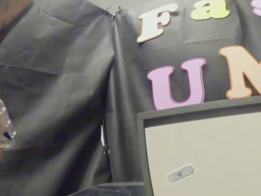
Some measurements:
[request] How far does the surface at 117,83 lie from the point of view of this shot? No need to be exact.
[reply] The depth is 99 centimetres.
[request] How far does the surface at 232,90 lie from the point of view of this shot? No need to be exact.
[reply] The depth is 65 centimetres.
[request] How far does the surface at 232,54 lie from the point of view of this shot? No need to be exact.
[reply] The depth is 70 centimetres.
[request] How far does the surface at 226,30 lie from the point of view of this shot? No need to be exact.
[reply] The depth is 77 centimetres.
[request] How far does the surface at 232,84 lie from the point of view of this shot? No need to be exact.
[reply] The depth is 66 centimetres.
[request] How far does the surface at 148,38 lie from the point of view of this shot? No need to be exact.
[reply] The depth is 98 centimetres.
